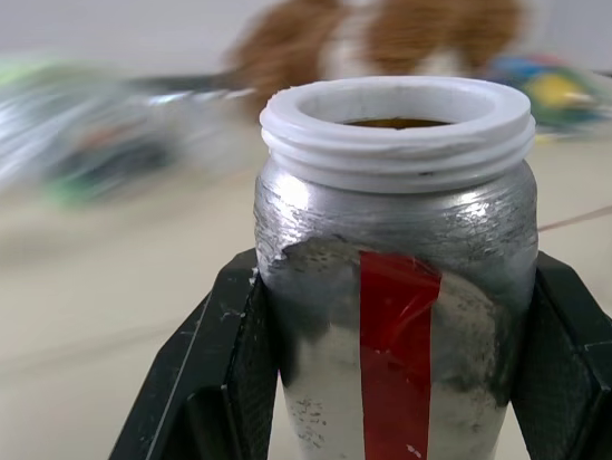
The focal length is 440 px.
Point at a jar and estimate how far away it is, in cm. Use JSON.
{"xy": [397, 287], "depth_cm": 6.2}
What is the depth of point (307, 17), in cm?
40.5
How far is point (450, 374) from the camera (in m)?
0.068
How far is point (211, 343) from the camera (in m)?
0.063
